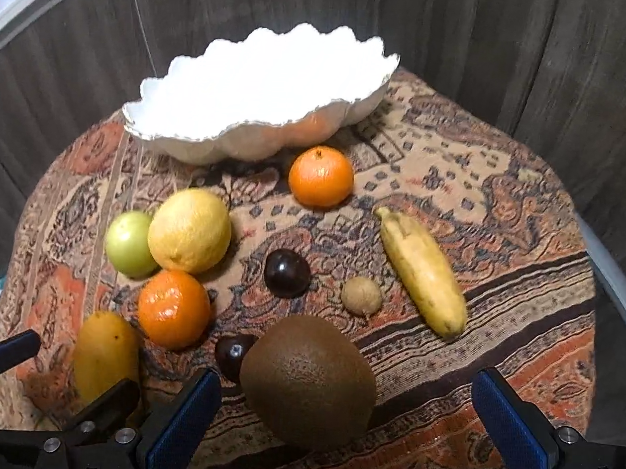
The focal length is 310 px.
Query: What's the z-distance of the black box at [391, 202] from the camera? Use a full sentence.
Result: This photo doesn't show any black box.
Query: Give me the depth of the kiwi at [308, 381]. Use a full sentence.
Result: The distance from the camera to the kiwi at [308, 381] comes out to 11.7 cm.
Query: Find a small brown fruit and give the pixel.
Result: [362, 296]
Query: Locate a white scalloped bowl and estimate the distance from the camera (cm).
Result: [257, 107], 29.9 cm
